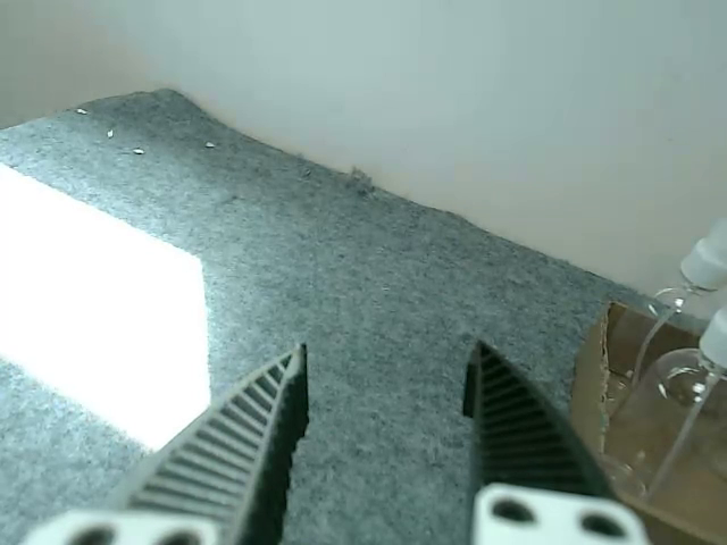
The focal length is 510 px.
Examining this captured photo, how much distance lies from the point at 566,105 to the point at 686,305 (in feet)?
0.68

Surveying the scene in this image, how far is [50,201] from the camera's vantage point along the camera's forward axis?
1.317 ft

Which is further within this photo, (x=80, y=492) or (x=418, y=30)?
(x=418, y=30)

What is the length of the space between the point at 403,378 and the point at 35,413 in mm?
203

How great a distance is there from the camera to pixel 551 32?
399mm

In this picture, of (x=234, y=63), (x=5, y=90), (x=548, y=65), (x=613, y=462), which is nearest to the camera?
(x=613, y=462)

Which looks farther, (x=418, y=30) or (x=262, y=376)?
(x=418, y=30)

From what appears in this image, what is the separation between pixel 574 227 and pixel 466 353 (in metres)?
0.19

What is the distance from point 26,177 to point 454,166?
0.37 meters

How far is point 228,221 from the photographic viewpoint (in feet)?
1.40

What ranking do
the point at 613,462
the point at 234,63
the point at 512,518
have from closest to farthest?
the point at 512,518, the point at 613,462, the point at 234,63

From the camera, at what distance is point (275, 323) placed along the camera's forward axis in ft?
1.13

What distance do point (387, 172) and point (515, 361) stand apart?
242 mm

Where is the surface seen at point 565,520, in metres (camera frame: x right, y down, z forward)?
(0.027, 0.033, 0.069)

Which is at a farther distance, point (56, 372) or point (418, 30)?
point (418, 30)

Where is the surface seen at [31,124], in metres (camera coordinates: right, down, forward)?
(-0.316, -0.145, 0.491)

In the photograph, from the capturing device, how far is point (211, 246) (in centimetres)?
39.5

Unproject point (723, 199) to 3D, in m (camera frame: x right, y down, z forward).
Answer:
(0.287, -0.060, 0.407)

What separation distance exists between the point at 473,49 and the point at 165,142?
305 mm

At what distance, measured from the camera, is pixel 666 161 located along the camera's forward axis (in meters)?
0.41

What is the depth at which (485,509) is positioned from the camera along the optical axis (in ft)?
0.23

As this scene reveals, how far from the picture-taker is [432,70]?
0.45m

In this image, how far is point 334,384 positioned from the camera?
31.2 cm
